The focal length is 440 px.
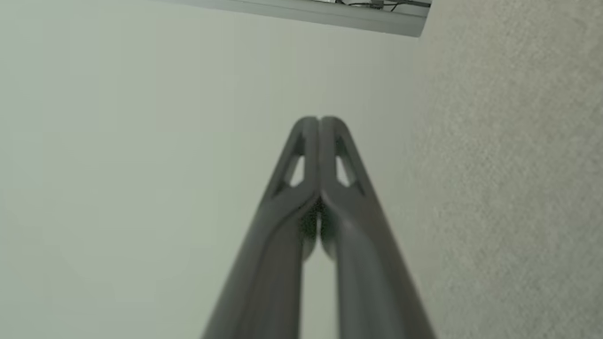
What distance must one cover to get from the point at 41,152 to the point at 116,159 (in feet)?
0.383

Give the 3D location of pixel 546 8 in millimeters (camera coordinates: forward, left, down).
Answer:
(189, -114, -76)

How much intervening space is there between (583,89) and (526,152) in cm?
4.0

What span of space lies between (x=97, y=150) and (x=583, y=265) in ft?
2.291

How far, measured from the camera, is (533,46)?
19.5 cm

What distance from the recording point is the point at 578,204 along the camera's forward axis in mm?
163

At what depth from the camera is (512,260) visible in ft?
0.645

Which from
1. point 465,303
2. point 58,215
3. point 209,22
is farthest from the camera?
point 58,215

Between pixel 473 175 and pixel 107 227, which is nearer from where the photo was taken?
pixel 473 175

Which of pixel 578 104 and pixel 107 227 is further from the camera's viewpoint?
pixel 107 227

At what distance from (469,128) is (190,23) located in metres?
0.493

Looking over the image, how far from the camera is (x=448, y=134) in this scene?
0.899 feet

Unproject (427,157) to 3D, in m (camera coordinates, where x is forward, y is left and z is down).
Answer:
(0.301, -0.090, -0.009)

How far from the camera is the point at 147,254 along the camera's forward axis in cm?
79.4

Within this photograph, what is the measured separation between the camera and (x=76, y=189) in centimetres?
73.3

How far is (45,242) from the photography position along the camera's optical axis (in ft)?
2.556

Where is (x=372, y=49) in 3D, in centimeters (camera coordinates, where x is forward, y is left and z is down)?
(64.8, -10.9, -18.8)

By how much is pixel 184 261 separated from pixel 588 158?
0.740 metres

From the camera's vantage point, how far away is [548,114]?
7.18 inches

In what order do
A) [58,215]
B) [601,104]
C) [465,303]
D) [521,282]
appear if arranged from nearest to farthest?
[601,104] → [521,282] → [465,303] → [58,215]

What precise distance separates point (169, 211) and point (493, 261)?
0.631 metres

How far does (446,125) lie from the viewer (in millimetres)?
278

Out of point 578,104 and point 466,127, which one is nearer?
point 578,104
